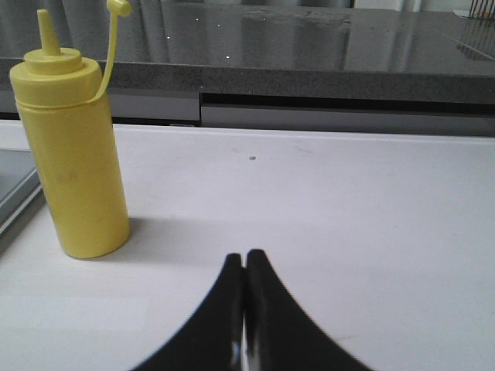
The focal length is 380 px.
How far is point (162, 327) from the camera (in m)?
0.284
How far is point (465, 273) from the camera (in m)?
0.337
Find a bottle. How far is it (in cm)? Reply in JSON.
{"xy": [73, 154], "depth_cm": 29.0}
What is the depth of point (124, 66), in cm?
53.2
